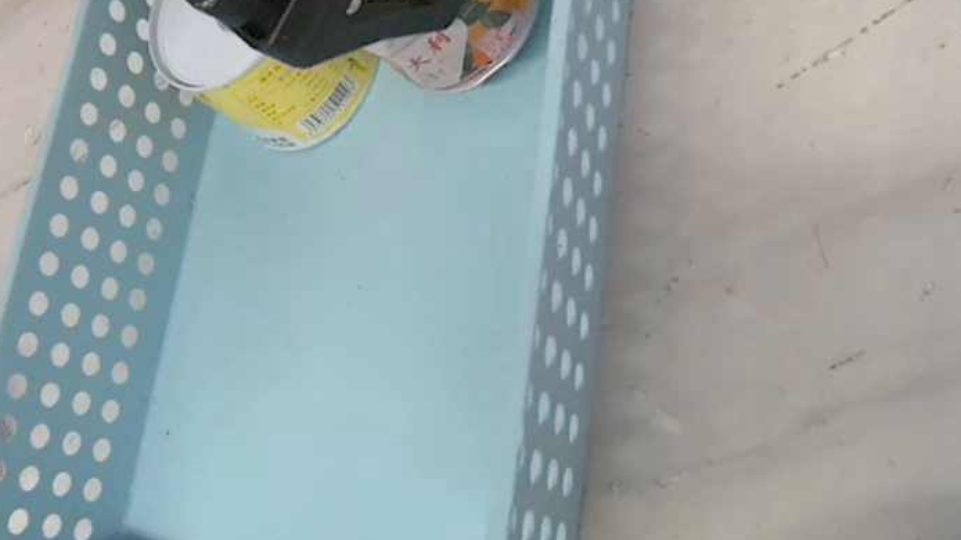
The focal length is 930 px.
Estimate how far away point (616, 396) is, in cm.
30.2
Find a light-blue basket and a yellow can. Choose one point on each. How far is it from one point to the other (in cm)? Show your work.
Light-blue basket: at (261, 514), depth: about 35.7 cm
Yellow can: at (288, 104), depth: about 37.1 cm
Difference in the image plane: about 14.8 cm
Depth difference = 37.1 - 35.7 = 1.4 cm
Straight-line distance = sqrt(difference in the image plane^2 + depth difference^2) = sqrt(14.8^2 + 1.4^2) = 14.9 cm
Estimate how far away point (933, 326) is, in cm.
26.2
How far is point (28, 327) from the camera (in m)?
0.354
